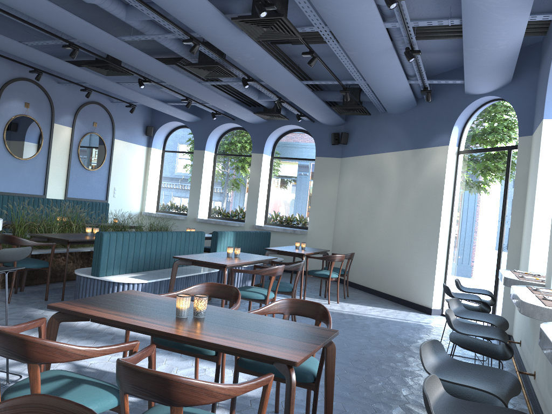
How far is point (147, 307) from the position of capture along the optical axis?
108 inches

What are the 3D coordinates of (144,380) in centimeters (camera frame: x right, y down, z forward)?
(-46, 61, 167)

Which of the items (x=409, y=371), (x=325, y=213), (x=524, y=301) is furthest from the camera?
(x=325, y=213)

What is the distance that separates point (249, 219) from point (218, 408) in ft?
26.8

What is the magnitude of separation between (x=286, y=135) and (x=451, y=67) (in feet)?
15.8

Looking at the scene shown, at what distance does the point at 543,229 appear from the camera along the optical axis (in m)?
5.19

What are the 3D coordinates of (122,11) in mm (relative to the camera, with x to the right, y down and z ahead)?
(-1886, -2410, 5880)

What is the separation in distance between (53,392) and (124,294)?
96 cm

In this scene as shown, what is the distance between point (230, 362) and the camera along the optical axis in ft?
13.9

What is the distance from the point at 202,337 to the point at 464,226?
6.02 m

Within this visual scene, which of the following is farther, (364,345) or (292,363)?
(364,345)

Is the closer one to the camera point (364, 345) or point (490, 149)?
point (364, 345)

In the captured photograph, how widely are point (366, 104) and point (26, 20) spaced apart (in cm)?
623

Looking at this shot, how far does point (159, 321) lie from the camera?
2.47 metres

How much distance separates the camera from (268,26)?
527cm

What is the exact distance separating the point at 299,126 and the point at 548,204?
21.7ft

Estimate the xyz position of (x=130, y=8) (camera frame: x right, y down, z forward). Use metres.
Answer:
(-1.80, -2.44, 5.90)

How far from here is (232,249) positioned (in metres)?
5.92

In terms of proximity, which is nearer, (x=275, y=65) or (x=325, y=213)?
(x=275, y=65)

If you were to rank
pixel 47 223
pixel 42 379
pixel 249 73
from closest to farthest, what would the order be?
1. pixel 42 379
2. pixel 47 223
3. pixel 249 73

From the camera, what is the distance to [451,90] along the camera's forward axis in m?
7.58

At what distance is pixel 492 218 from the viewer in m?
6.85

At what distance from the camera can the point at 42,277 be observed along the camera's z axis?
6.75 m
